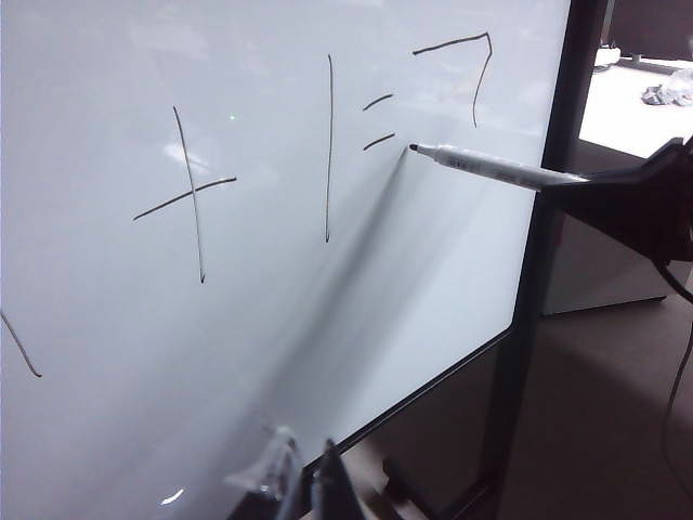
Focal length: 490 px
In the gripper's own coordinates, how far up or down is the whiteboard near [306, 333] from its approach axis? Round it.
down by 16 centimeters
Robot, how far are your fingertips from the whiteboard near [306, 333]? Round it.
approximately 29 centimeters
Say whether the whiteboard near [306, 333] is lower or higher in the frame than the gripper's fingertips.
higher
